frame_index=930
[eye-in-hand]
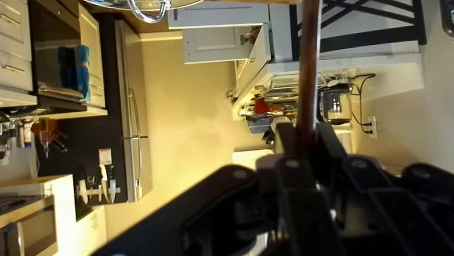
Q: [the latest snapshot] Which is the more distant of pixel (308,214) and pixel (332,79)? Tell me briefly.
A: Probably pixel (332,79).
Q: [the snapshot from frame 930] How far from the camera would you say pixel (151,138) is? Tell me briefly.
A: Somewhere near 4.22 meters.
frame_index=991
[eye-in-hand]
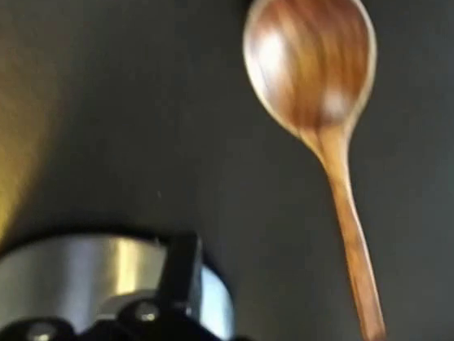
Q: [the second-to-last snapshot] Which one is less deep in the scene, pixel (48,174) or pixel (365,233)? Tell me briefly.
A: Pixel (365,233) is closest.
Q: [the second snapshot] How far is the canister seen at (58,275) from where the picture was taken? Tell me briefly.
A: The canister seen at (58,275) sits about 0.26 meters away.
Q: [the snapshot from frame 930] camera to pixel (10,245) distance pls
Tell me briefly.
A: Around 2.33 meters.
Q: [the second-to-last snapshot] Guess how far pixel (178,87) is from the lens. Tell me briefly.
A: 4.24 meters, roughly.
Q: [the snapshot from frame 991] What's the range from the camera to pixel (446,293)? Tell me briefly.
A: That's 0.31 meters.
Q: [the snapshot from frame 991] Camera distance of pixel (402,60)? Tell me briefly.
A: Roughly 0.21 meters from the viewpoint.
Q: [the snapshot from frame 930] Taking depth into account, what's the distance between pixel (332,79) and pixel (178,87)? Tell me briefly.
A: Estimated: 2.70 meters.
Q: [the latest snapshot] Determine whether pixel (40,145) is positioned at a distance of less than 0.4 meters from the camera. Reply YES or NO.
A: YES.
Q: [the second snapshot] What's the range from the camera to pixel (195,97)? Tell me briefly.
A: 0.22 meters or so.
